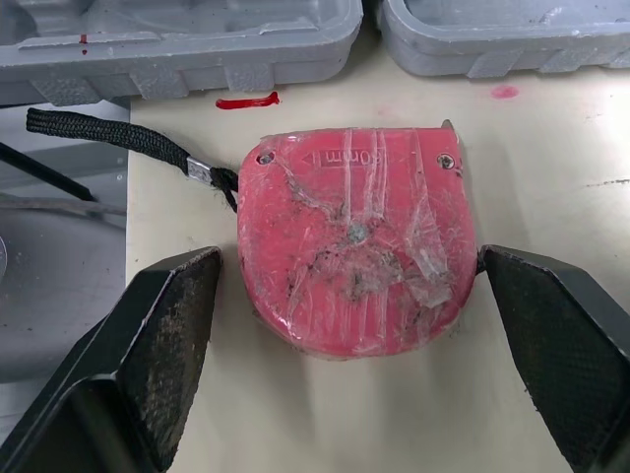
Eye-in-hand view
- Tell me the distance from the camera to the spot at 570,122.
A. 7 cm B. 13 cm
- B. 13 cm
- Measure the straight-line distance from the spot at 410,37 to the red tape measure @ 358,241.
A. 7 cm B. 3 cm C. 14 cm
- A. 7 cm
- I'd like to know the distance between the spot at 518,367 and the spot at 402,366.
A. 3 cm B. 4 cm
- A. 3 cm
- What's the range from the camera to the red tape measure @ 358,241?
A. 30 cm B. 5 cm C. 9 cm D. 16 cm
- C. 9 cm
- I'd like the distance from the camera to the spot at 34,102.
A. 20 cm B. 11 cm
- B. 11 cm
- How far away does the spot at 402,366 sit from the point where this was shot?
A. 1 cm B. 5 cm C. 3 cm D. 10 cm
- D. 10 cm
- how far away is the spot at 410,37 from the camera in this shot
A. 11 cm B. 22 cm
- A. 11 cm
